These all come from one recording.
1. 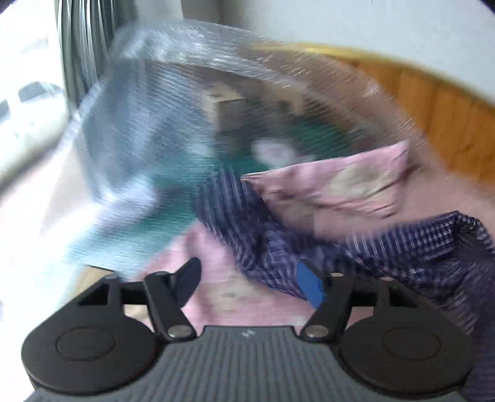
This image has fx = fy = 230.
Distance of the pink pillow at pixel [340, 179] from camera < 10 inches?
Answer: No.
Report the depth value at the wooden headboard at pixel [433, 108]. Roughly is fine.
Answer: 13 inches.
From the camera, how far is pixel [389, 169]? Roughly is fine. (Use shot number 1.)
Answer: 15 inches.
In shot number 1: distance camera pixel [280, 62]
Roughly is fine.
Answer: 15 inches.
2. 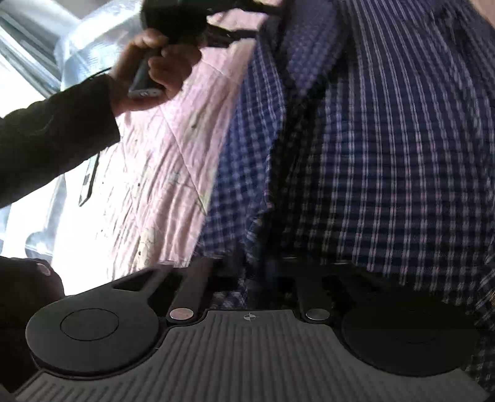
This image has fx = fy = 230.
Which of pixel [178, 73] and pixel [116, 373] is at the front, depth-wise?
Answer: Pixel [116, 373].
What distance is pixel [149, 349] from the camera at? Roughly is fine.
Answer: 2 inches.
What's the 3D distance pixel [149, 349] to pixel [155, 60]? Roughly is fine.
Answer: 11 inches.
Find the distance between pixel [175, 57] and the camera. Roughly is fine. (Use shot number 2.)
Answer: 8 inches.
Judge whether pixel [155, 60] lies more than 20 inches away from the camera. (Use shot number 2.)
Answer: No.
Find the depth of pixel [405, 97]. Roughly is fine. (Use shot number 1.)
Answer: 14 inches.
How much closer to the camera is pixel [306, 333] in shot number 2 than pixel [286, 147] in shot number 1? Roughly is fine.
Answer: 16 inches.
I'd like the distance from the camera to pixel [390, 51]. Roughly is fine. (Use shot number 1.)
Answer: 13 inches.
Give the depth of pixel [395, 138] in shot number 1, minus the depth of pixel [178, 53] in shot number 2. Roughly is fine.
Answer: 7 inches.
